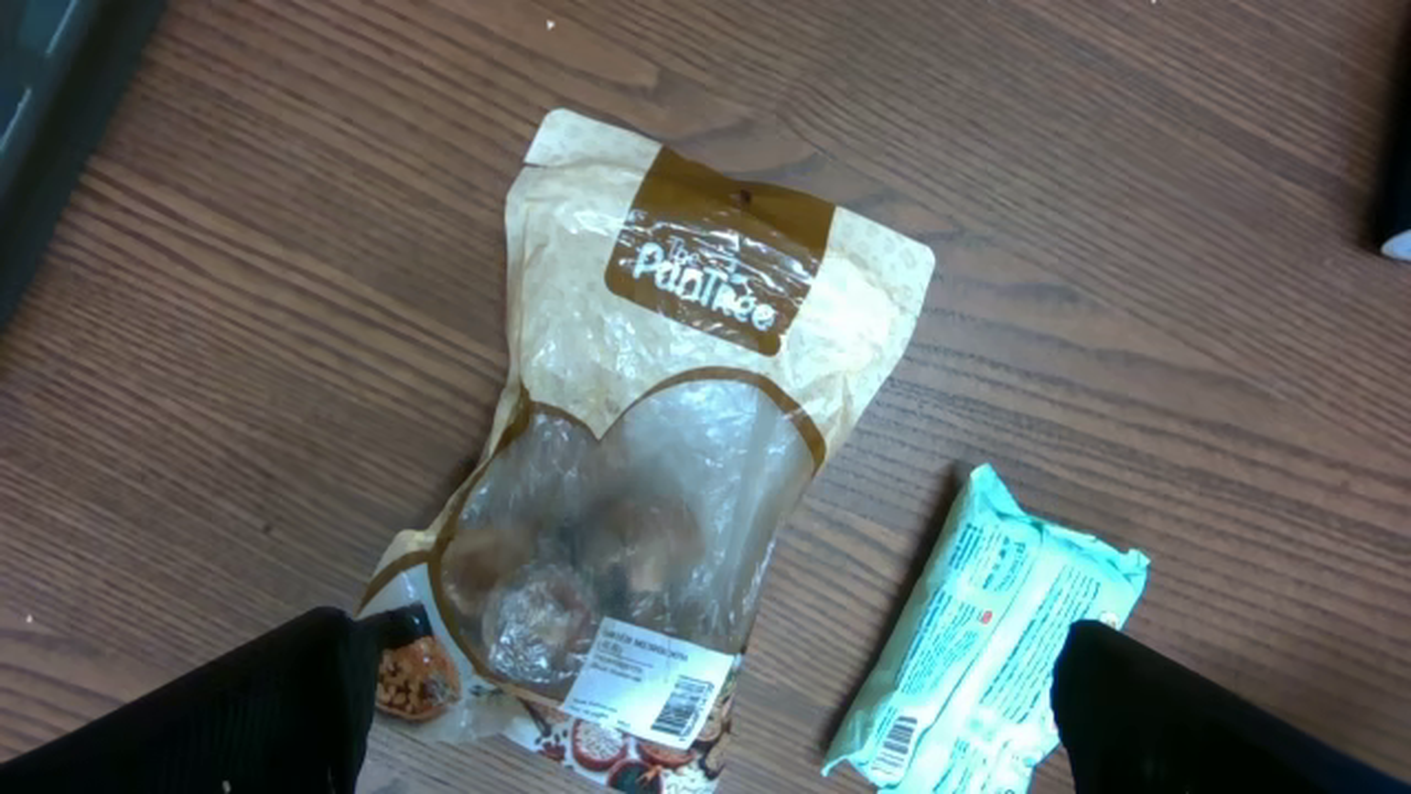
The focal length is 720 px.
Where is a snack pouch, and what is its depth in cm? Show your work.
Location: (717, 298)
Edge pixels: (536, 751), (739, 184)
Size in the image = sqrt((739 - 536)^2 + (751 - 184)^2) = 602 px
Actual size ≈ 20.8 cm
Depth = focal length * actual size / size in the image = 720 * 20.8 / 602 = 24.9 cm
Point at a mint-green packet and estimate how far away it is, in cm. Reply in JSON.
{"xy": [949, 731], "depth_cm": 26.3}
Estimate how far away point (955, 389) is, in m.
0.281
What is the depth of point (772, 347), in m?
0.258
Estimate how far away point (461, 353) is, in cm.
26.6
